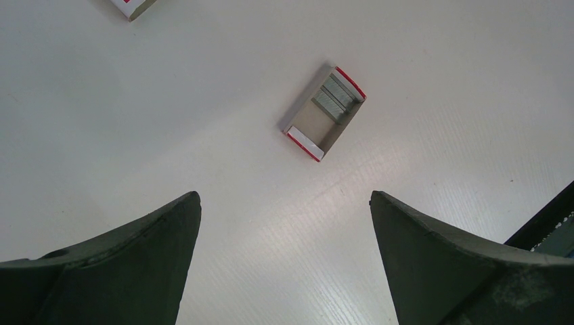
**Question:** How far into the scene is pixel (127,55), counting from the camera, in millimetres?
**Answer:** 187 mm

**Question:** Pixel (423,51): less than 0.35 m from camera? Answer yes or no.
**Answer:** Yes

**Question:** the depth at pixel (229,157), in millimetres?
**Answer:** 221 mm

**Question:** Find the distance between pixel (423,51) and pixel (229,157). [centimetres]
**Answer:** 19.8 cm

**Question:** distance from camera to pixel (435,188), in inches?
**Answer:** 11.8 in

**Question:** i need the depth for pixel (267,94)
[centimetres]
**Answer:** 22.3 cm

